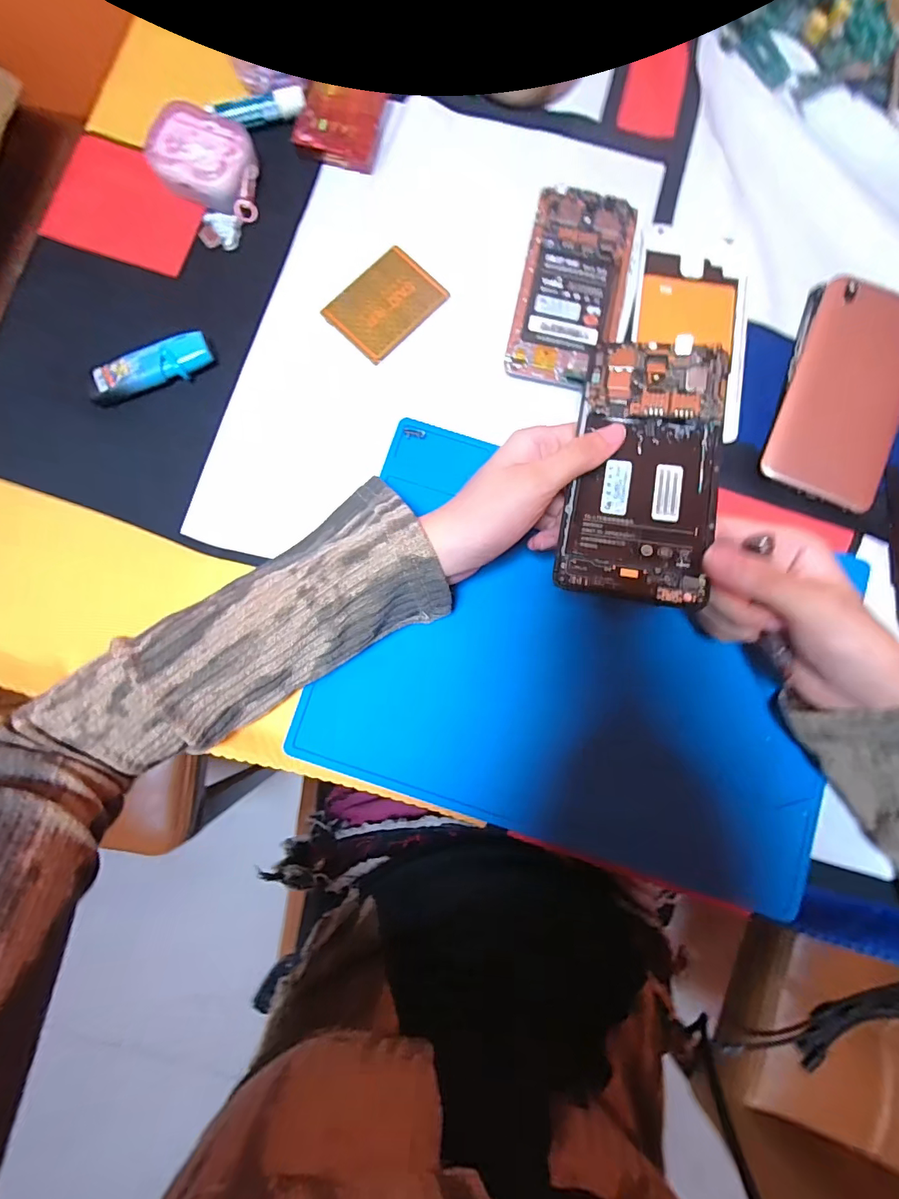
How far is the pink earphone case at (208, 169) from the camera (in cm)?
32.2
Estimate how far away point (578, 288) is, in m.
0.312
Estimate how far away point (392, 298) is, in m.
0.319
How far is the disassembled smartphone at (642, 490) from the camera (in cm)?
24.3
